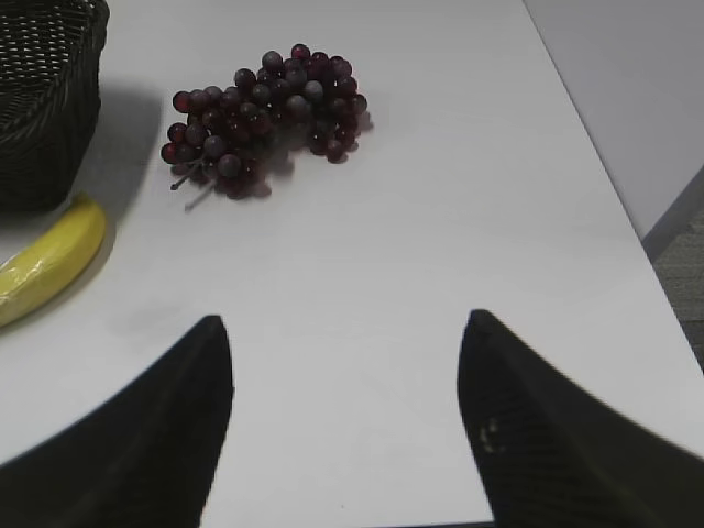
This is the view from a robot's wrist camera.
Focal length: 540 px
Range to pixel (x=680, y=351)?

About 34.1 centimeters

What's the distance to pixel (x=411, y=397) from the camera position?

About 31.4 centimeters

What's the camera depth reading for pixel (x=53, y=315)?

About 33.4 centimeters

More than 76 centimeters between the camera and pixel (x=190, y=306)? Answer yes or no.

No

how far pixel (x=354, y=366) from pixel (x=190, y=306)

About 11.1 centimeters

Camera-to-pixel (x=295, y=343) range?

About 33.1 centimeters

